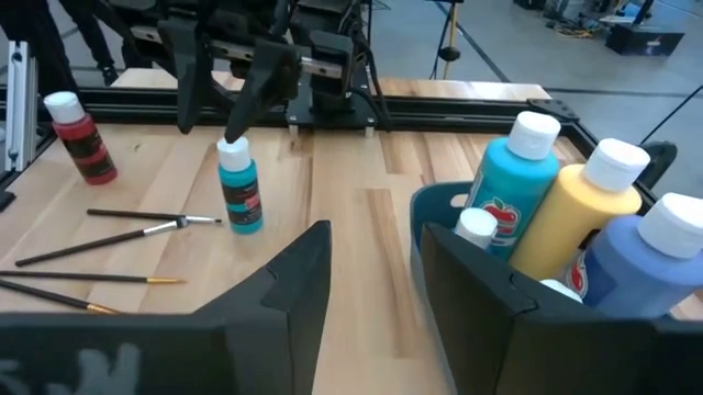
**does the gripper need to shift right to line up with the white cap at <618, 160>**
yes

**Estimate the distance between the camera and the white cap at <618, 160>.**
205 mm

